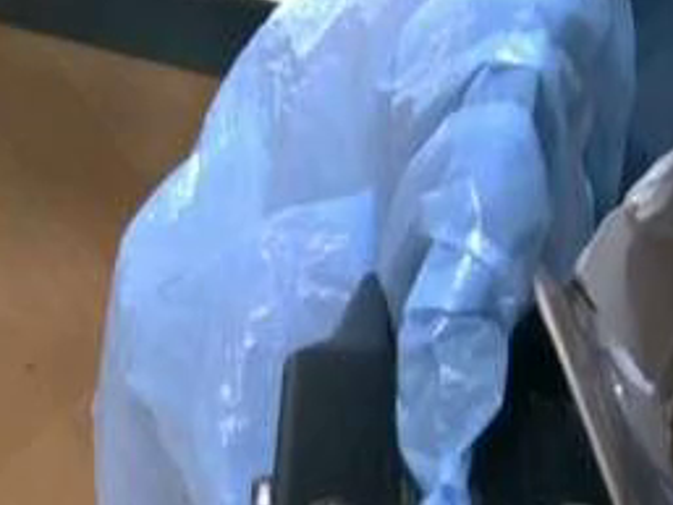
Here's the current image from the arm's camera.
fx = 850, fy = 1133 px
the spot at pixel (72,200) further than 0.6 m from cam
yes
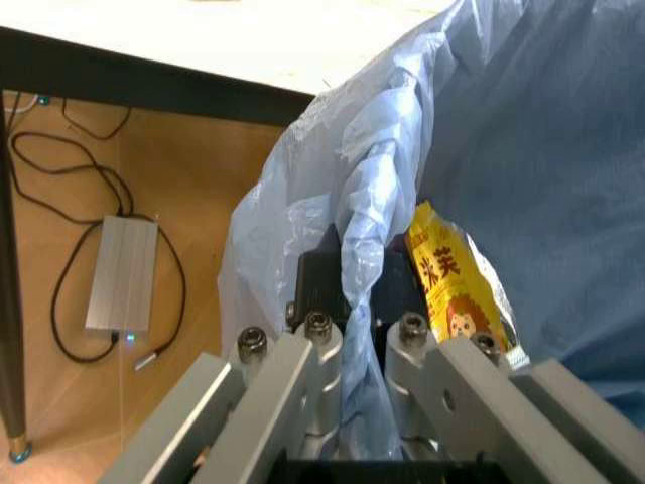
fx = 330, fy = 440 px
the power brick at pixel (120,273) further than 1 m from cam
no
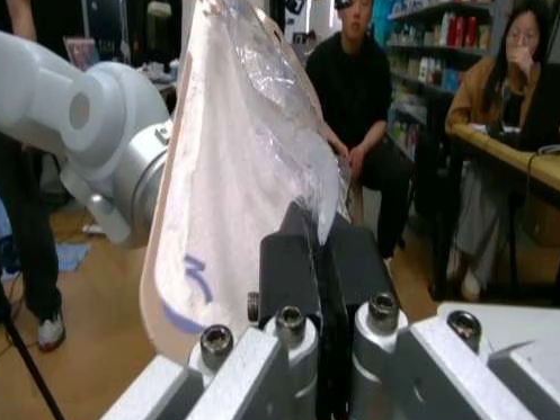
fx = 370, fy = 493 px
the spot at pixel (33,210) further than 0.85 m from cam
yes
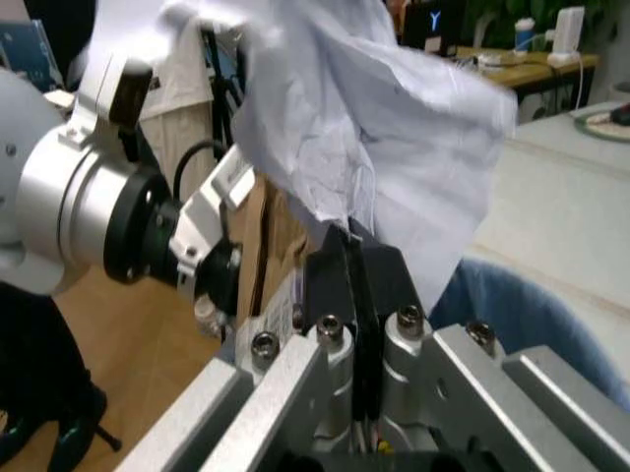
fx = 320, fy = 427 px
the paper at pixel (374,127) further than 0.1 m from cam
yes
